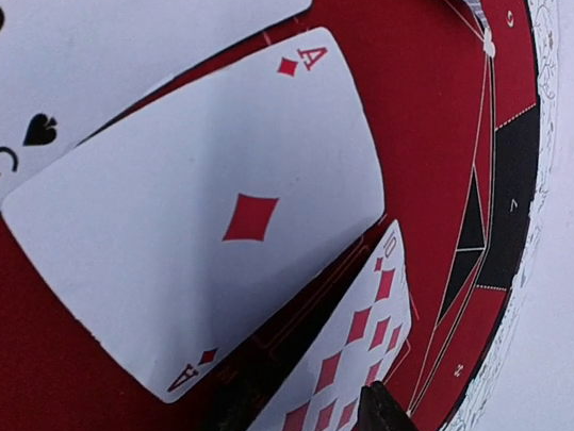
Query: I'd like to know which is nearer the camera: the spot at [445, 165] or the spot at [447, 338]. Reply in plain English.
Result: That's the spot at [445, 165].
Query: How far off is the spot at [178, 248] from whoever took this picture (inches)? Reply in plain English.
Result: The spot at [178, 248] sits about 2.8 in away.
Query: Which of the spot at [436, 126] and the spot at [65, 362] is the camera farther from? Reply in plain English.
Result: That would be the spot at [436, 126].
